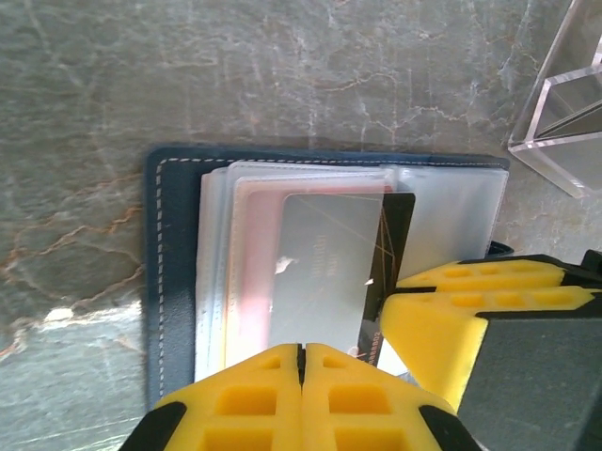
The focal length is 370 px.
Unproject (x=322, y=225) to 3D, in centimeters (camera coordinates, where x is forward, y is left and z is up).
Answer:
(11.7, -0.8, 0.0)

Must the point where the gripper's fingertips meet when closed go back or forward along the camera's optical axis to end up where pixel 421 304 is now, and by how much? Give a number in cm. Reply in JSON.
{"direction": "forward", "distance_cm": 3.0}

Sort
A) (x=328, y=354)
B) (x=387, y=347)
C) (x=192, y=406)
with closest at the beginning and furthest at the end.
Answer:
(x=192, y=406), (x=328, y=354), (x=387, y=347)

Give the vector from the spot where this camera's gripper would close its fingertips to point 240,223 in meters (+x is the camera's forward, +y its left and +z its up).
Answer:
(0.008, 0.017, 0.036)

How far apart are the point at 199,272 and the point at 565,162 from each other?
0.599 ft

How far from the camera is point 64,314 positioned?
0.302 ft

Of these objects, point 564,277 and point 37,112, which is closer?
point 37,112

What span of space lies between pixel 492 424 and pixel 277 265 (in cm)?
8.0

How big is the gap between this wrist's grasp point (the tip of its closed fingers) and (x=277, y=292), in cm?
2.7

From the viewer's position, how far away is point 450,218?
0.516 ft

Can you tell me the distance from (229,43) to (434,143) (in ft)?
0.292

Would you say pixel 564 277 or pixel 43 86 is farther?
pixel 564 277

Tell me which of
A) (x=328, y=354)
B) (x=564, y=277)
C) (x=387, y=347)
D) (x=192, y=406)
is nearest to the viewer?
(x=192, y=406)

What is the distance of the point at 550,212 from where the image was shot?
223 millimetres

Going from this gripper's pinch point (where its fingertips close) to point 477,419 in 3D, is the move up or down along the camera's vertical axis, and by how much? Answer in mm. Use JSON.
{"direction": "down", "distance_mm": 24}

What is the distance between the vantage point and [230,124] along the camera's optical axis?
9.8 centimetres

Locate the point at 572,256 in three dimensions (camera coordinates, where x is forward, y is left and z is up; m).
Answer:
(0.269, -0.202, -0.022)

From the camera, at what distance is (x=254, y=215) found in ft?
0.338

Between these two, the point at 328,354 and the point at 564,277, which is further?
the point at 564,277

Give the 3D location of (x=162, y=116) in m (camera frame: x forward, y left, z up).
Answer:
(0.088, 0.032, 0.027)

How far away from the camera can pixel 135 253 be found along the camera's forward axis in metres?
0.096

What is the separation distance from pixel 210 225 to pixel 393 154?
71mm

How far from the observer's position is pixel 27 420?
9.6 centimetres

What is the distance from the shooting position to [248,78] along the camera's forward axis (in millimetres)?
96

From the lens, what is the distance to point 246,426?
58 mm

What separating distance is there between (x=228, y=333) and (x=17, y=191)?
0.065m

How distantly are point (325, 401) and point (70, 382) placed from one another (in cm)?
7.6
